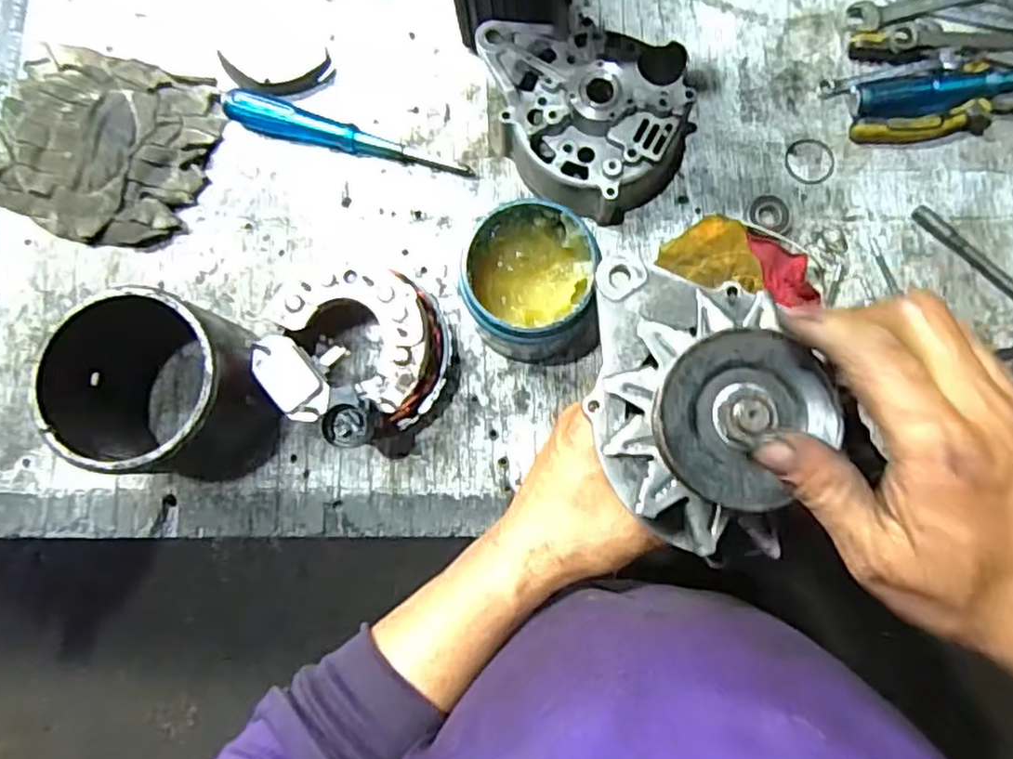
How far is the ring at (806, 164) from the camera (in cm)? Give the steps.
Endpoints: (783, 162), (835, 162)
Actual span ≈ 4.1 cm
Span in pixels = 835 - 783 = 52 px
Focal length ≈ 670 px
Distance from the camera = focal length * actual span / span in pixels = 670 * 4.1 / 52 = 52.8 cm
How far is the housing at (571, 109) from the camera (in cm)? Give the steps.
Endpoints: (475, 51), (685, 51)
Actual span ≈ 15.6 cm
Span in pixels = 685 - 475 = 210 px
Distance from the camera = focal length * actual span / span in pixels = 670 * 15.6 / 210 = 49.8 cm
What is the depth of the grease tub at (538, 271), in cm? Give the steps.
Endpoints: (531, 199), (531, 365)
Actual span ≈ 11.5 cm
Span in pixels = 365 - 199 = 166 px
Distance from the camera = focal length * actual span / span in pixels = 670 * 11.5 / 166 = 46.4 cm
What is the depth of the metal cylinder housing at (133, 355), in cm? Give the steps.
Endpoints: (34, 412), (280, 412)
Actual span ≈ 16.3 cm
Span in pixels = 280 - 34 = 246 px
Distance from the camera = focal length * actual span / span in pixels = 670 * 16.3 / 246 = 44.4 cm
